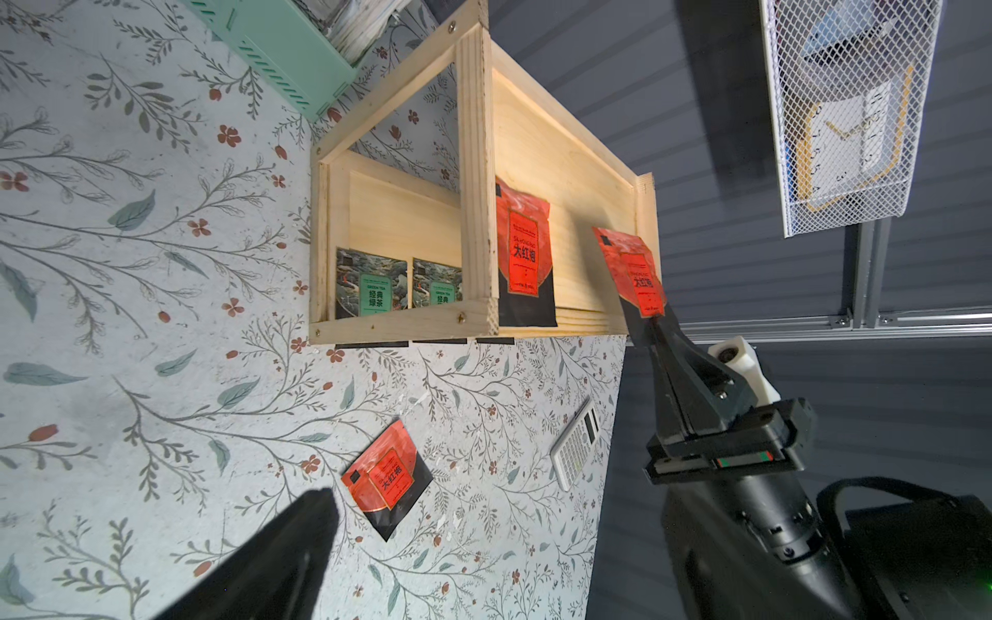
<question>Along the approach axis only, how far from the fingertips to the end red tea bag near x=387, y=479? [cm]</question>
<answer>19.3 centimeters</answer>
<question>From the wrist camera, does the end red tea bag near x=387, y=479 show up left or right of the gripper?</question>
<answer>Left</answer>
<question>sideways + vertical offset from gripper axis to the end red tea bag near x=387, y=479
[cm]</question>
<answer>Left 11.5 centimeters; down 23.1 centimeters</answer>
